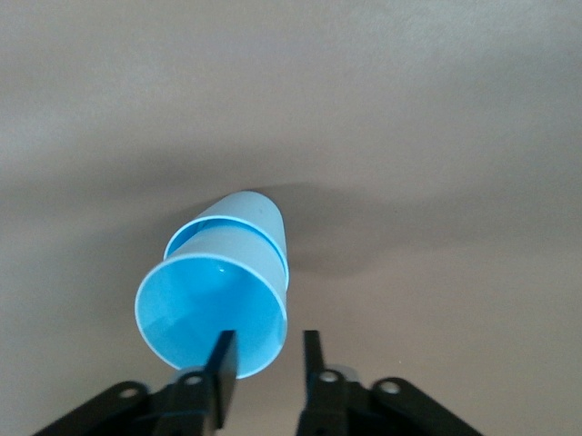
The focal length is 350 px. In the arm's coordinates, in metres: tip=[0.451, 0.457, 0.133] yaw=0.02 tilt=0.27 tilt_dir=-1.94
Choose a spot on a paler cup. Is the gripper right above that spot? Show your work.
Paler cup: pixel (259, 217)
Going straight down, the gripper lands at: (274, 328)
Offset right in the picture: about -0.016 m
Offset up in the picture: about 0.038 m
Picture right, in the arm's axes = (cos(yaw), sin(yaw)) = (cos(0.02), sin(0.02)) = (1.000, 0.020)
Picture up, in the arm's axes = (-sin(yaw), cos(yaw)) = (-0.020, 1.000)
Move = offset right * picture right + offset up * picture up = -0.016 * (1.000, 0.020) + 0.038 * (-0.020, 1.000) = (-0.017, 0.038) m
Target = tip + move = (0.451, 0.457) + (-0.017, 0.038) = (0.434, 0.495) m
Distance to move = sqrt((-0.017)^2 + 0.038^2) = 0.042 m
Lined up (within 0.02 m)? 0.042 >= 0.02, so no
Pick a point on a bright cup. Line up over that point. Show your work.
Bright cup: pixel (205, 304)
Going straight down, the gripper lands at: (274, 328)
Offset right in the picture: about -0.051 m
Offset up in the picture: about -0.017 m (measured parallel to the ground, though from here the point appears above the landing spot)
Picture right, in the arm's axes = (cos(yaw), sin(yaw)) = (cos(0.02), sin(0.02)) = (1.000, 0.020)
Picture up, in the arm's axes = (-sin(yaw), cos(yaw)) = (-0.020, 1.000)
Move = offset right * picture right + offset up * picture up = -0.051 * (1.000, 0.020) + (-0.017) * (-0.020, 1.000) = (-0.051, -0.018) m
Target = tip + move = (0.451, 0.457) + (-0.051, -0.018) = (0.400, 0.439) m
Distance to move = sqrt((-0.051)^2 + (-0.018)^2) = 0.054 m
Lined up already (within 0.02 m)? 0.054 >= 0.02, so no
